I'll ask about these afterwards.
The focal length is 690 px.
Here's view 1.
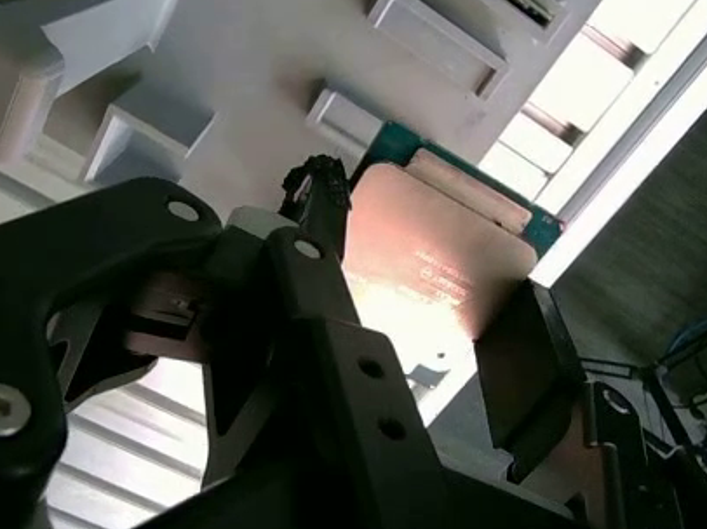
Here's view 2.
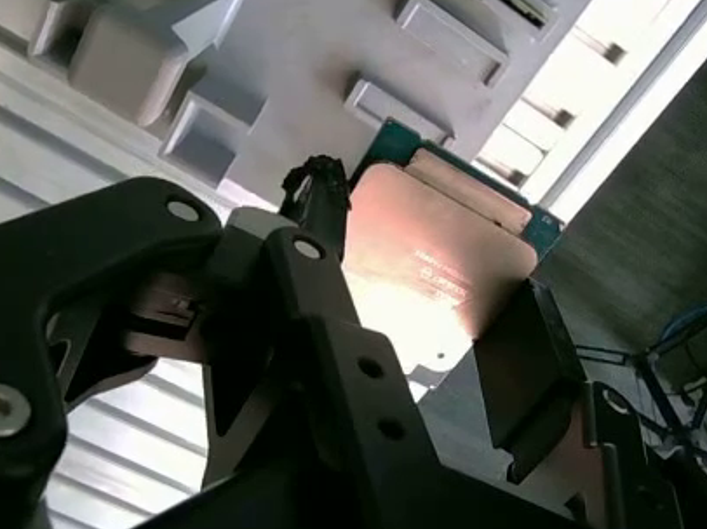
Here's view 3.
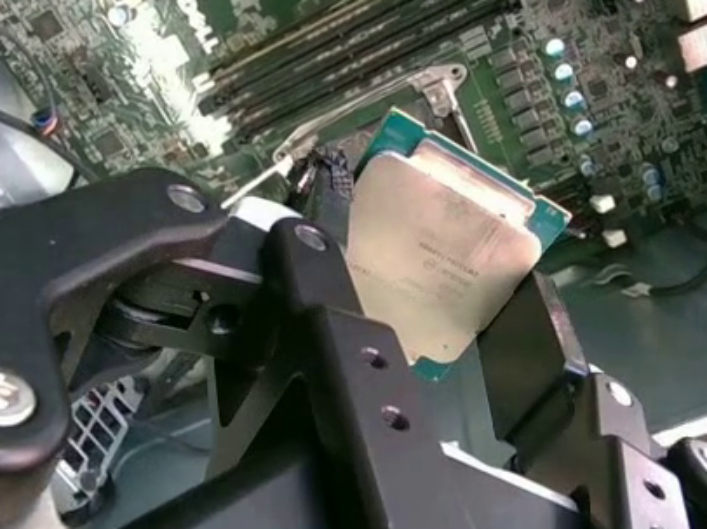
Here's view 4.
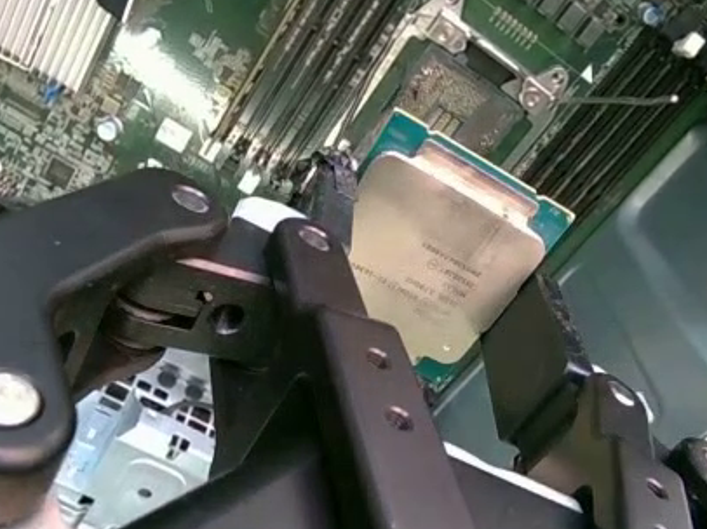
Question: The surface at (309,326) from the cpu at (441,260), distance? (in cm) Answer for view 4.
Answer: 6.5

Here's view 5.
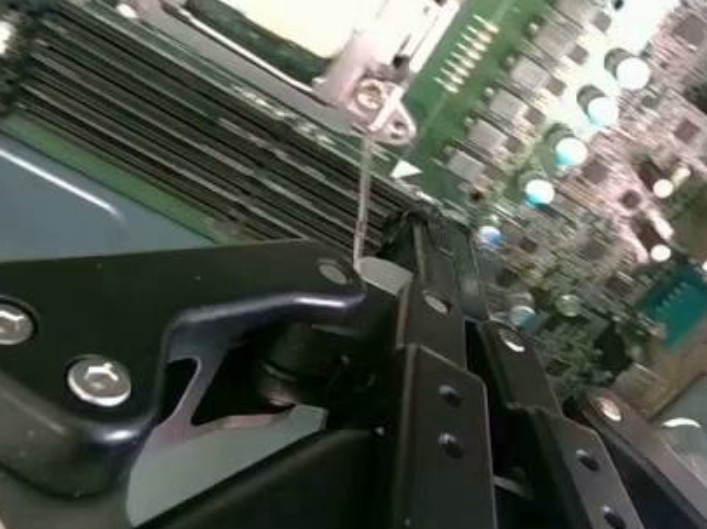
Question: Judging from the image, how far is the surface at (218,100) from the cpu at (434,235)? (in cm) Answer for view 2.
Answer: 21.3

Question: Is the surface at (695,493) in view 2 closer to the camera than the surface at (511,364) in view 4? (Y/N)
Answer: Y

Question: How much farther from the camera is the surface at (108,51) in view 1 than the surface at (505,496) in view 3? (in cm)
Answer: 14.8

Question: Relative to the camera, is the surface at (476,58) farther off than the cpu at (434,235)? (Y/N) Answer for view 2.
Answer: Y

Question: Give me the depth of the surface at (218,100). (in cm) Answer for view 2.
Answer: 33.1

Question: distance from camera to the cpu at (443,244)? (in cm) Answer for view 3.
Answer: 14.9

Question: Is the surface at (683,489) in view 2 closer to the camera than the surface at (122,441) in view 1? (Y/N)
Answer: Y

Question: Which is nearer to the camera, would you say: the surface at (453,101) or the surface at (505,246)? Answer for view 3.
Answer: surface at (505,246)

